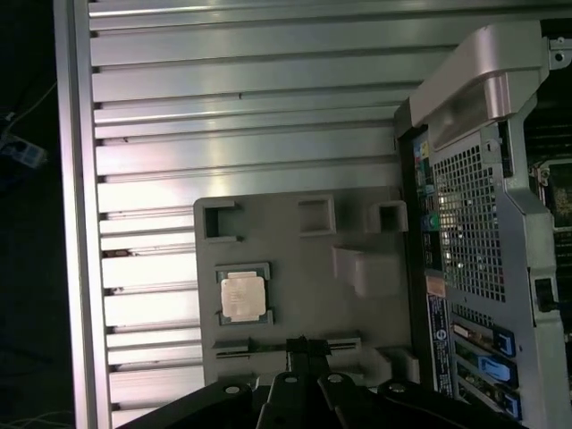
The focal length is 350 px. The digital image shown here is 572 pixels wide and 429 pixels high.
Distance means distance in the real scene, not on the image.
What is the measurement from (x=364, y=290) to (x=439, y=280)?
13.4 centimetres

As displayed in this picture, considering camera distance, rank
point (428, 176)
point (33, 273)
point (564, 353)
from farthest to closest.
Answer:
point (33, 273)
point (428, 176)
point (564, 353)

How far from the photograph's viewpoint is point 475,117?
24.6 cm

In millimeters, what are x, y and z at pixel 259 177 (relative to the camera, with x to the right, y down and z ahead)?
(-28, -44, 374)

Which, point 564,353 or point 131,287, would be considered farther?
point 131,287

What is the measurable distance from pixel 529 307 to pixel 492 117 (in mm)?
120

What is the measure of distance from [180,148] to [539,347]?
34.4 cm

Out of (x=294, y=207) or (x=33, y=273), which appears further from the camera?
(x=33, y=273)

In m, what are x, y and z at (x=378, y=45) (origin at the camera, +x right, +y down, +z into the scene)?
(0.101, -0.189, 0.382)

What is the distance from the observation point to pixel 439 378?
1.163ft

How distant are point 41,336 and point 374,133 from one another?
125.4 cm

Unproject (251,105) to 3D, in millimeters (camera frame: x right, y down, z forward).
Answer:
(-37, -122, 378)

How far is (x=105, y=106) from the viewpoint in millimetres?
375

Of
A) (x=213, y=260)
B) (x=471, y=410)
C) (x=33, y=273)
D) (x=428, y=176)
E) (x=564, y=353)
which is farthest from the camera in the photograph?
(x=33, y=273)

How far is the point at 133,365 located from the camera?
1.201 feet

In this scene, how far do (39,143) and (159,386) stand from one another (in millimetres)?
1114

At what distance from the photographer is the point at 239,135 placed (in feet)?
1.233

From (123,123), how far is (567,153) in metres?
0.470

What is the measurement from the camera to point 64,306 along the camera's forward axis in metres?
1.134

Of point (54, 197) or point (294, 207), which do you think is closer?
point (294, 207)

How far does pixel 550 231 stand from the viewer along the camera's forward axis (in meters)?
0.209

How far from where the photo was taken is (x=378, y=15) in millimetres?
384

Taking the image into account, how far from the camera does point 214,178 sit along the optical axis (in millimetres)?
373
